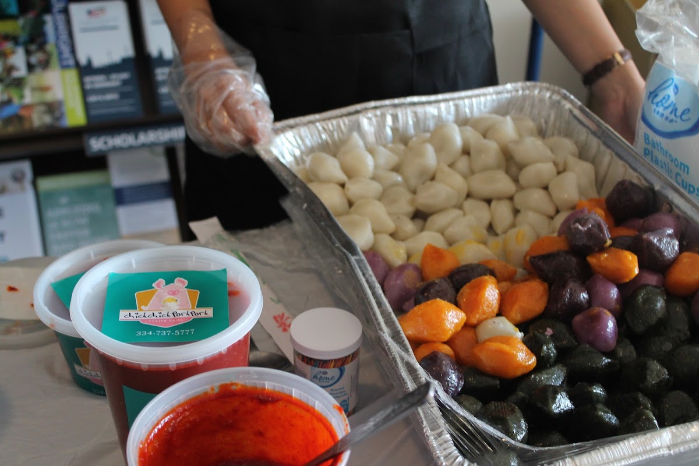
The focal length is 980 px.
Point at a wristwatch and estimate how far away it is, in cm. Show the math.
Location: (606, 66)
Edges: (582, 83), (629, 52)
Size in the image = √((629 - 582)² + (83 - 52)²) = 56 px
True size ≈ 6.1 cm
Depth = focal length × true size / size in the image = 980 × 6.1 / 56 = 106.8 cm
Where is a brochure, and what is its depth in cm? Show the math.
Location: (143, 191)
Edges: (132, 149), (152, 232)
Size in the image = √((152 - 132)² + (232 - 149)²) = 85 px
True size ≈ 14.7 cm
Depth = focal length × true size / size in the image = 980 × 14.7 / 85 = 169.5 cm
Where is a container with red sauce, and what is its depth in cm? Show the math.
Location: (163, 357)
Edges: (100, 369), (252, 272)
Size in the image = √((252 - 100)² + (369 - 272)²) = 180 px
True size ≈ 12.8 cm
Depth = focal length × true size / size in the image = 980 × 12.8 / 180 = 69.7 cm
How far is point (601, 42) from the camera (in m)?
1.069
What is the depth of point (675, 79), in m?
0.884
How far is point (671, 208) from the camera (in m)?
0.883
